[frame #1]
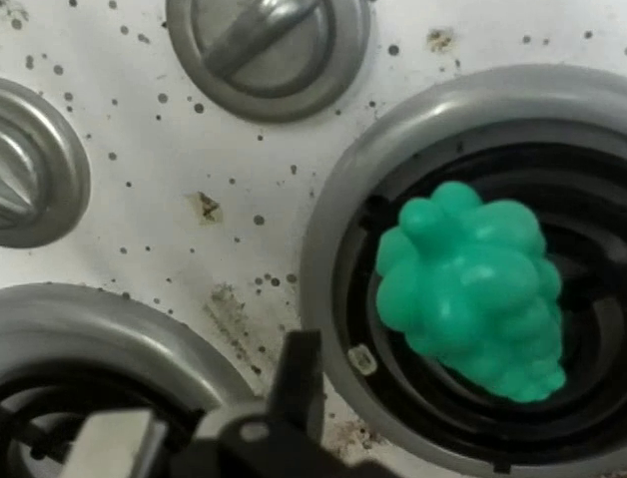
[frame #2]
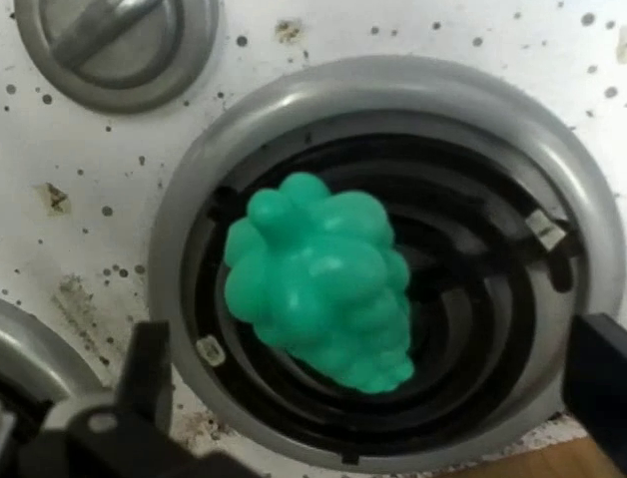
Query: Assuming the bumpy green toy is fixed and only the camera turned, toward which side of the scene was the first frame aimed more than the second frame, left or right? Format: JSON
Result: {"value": "left"}
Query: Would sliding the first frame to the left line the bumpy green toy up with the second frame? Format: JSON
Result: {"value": "yes"}
